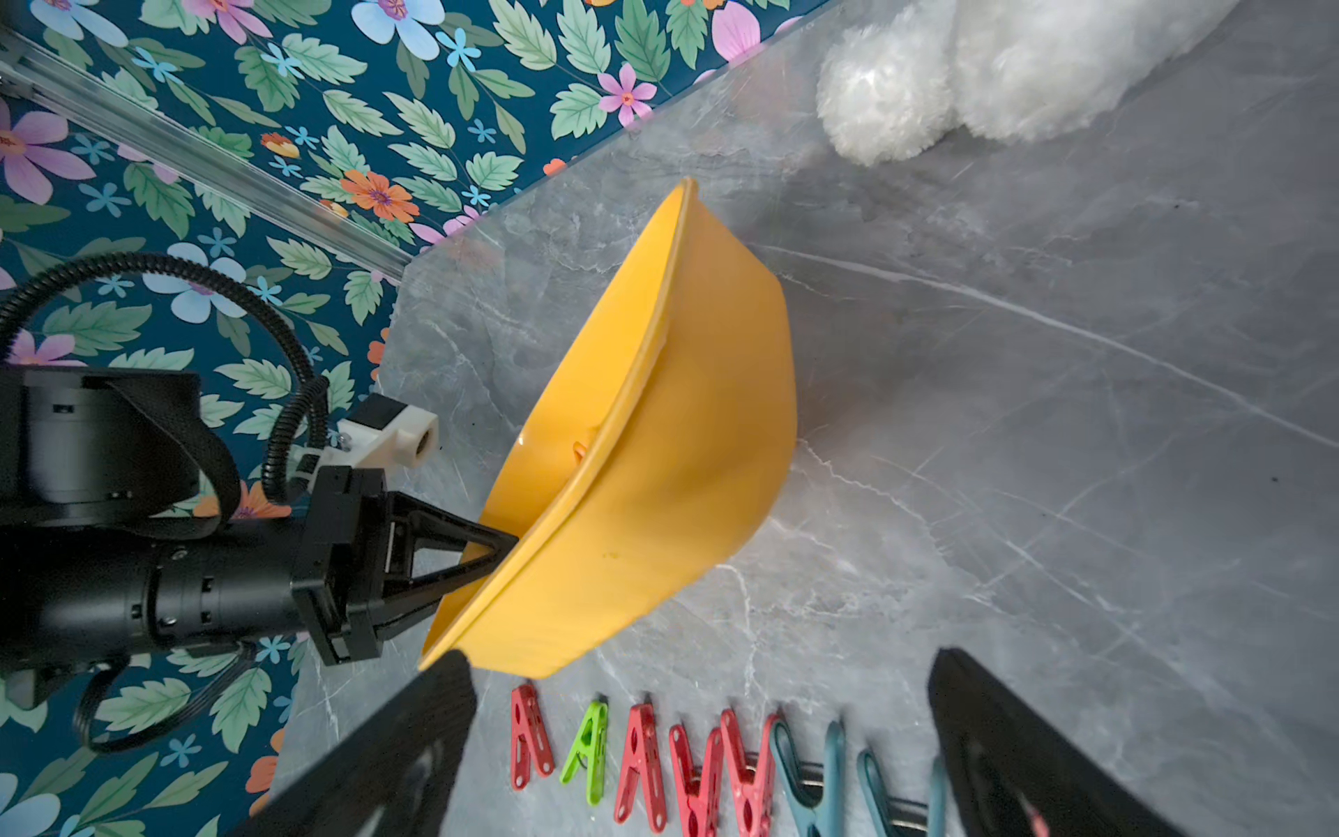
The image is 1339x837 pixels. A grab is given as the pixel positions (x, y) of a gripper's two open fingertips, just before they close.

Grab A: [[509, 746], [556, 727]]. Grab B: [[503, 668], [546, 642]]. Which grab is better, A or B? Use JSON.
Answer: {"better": "A", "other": "misses"}

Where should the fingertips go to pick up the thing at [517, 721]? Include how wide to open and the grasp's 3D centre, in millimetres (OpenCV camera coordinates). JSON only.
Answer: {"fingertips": [[508, 743], [553, 718]], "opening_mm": 48, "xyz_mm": [-109, 208, 324]}

